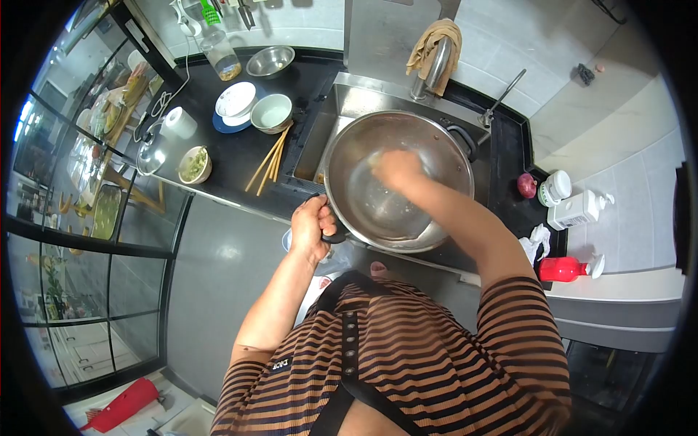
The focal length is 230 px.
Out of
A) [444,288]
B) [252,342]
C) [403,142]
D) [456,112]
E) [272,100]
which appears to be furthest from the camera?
[444,288]

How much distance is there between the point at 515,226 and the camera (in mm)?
534

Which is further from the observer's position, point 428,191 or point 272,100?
point 272,100

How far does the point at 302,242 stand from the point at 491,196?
55.1 cm

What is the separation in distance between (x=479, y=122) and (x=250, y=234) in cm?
137.6

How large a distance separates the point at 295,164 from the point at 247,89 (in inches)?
12.41

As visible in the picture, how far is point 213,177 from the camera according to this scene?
58.0 cm

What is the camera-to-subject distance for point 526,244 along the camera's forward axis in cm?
51.3

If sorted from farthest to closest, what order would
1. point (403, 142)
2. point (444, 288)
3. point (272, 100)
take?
point (444, 288) > point (272, 100) > point (403, 142)

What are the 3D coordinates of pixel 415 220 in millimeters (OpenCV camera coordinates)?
(135, 4, 451)

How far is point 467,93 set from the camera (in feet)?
1.968

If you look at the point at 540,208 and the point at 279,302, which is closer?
the point at 279,302

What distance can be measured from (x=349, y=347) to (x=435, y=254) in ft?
1.263

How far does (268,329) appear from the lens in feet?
0.955

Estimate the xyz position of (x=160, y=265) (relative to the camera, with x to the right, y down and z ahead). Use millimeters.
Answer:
(-1390, 341, 1184)

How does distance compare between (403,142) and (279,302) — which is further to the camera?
(403,142)

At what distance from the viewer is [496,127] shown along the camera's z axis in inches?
23.28

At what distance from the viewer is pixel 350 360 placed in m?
0.212

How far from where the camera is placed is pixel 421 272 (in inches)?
51.31

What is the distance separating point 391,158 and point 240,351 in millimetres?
421

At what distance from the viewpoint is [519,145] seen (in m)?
0.603

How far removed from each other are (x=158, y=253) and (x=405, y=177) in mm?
1763

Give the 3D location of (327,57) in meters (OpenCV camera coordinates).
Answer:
(-0.075, -0.558, 0.625)
